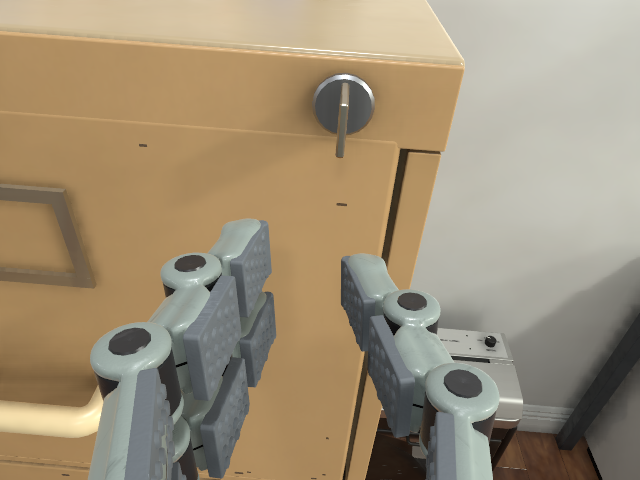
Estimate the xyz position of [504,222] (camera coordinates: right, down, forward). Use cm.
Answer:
(42.1, -4.0, 105.7)

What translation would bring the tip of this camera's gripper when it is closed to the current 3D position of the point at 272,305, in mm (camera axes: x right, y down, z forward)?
(-11, 5, 7)

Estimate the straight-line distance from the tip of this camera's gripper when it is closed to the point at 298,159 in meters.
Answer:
0.070

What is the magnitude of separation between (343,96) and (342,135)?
13mm

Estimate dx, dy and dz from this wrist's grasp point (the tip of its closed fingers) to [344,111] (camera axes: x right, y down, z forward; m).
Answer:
(0.012, -0.059, 0.008)

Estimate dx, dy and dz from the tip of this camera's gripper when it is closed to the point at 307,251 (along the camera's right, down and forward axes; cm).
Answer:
(-0.2, -1.1, 7.8)

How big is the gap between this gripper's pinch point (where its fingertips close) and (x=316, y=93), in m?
0.078

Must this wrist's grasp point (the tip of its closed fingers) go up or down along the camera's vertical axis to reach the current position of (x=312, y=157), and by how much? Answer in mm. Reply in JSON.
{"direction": "up", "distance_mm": 51}

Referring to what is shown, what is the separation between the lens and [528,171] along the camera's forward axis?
3.204 feet

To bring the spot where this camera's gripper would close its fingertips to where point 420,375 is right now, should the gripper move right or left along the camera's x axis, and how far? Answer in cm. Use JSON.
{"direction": "right", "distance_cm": 2.6}

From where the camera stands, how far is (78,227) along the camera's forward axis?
223mm

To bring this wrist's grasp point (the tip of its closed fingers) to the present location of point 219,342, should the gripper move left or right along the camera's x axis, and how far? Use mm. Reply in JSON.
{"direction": "left", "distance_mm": 19}

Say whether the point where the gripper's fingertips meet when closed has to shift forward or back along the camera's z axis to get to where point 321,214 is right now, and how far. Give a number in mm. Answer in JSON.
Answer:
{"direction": "forward", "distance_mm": 65}

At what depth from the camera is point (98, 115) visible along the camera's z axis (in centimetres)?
18.8

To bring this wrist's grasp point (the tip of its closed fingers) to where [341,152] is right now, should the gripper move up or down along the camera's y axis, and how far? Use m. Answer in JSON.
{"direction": "up", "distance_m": 0.047}

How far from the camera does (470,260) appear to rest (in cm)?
112.9

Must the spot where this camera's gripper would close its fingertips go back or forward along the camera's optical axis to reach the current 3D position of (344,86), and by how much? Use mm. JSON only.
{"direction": "forward", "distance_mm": 20}

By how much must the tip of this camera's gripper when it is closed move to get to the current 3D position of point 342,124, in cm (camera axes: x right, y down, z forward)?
(1.2, -5.6, 1.1)
